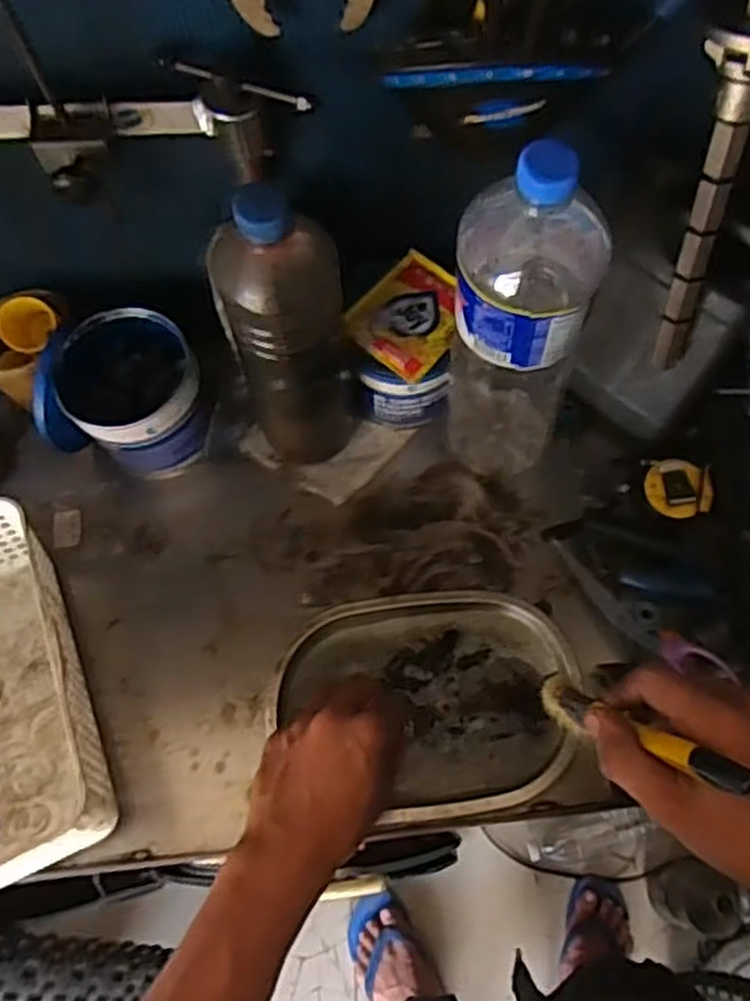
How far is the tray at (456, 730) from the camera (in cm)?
56.6
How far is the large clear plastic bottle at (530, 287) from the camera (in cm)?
53.3
